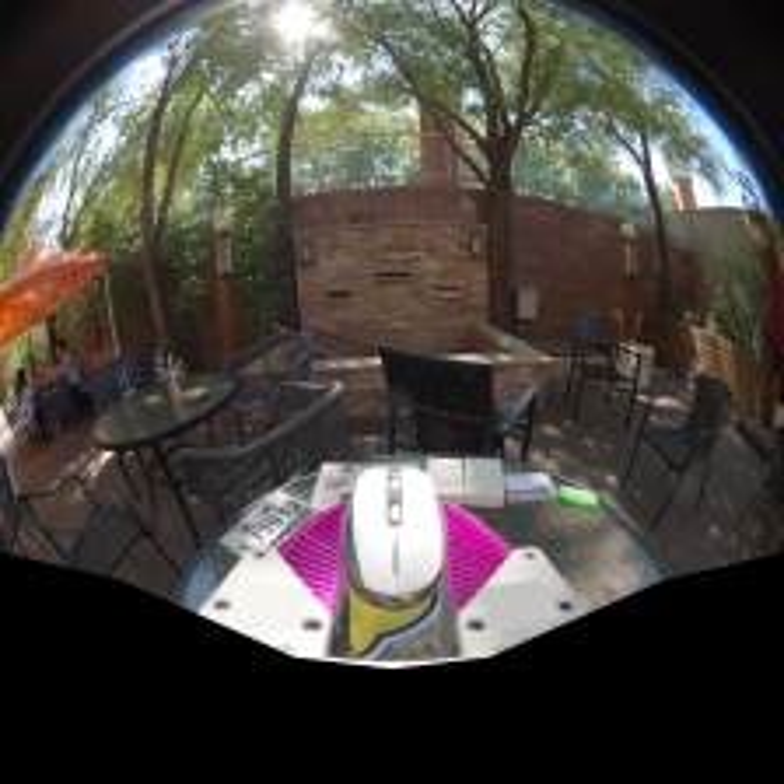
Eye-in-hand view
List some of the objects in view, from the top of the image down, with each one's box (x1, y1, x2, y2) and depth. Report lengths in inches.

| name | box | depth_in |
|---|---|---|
| wooden lamp post | [214, 214, 238, 357] | 104.9 |
| wooden lamp post | [620, 220, 637, 340] | 104.1 |
| black patio chair | [564, 315, 640, 427] | 129.8 |
| black patio chair | [224, 332, 315, 444] | 98.4 |
| black patio chair | [378, 343, 539, 462] | 42.6 |
| round glass table | [94, 374, 234, 546] | 37.5 |
| black patio chair | [175, 382, 343, 522] | 30.6 |
| white book | [462, 458, 508, 508] | 21.9 |
| white book | [427, 458, 466, 504] | 22.5 |
| white book | [504, 472, 556, 504] | 20.9 |
| round glass table | [175, 476, 668, 612] | 14.0 |

